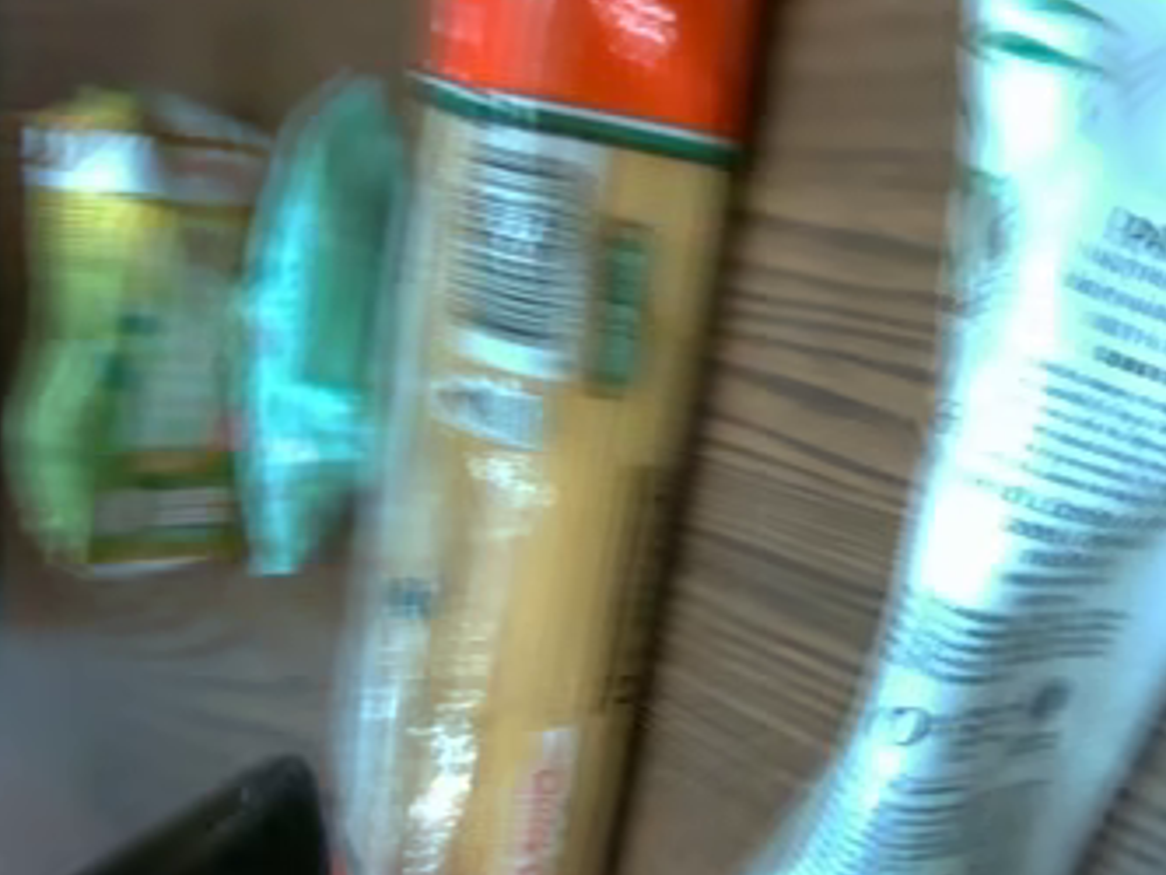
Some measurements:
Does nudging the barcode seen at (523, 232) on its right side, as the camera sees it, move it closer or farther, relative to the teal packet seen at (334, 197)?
closer
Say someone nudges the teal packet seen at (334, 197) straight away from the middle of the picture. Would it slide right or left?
left
